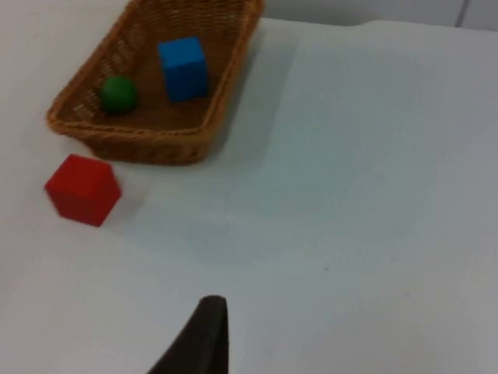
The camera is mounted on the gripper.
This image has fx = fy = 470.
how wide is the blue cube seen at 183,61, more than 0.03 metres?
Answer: Yes
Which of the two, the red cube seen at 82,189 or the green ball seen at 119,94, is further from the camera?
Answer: green ball
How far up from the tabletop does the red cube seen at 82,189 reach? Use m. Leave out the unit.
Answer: 0.050
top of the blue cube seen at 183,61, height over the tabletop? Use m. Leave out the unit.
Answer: 0.069
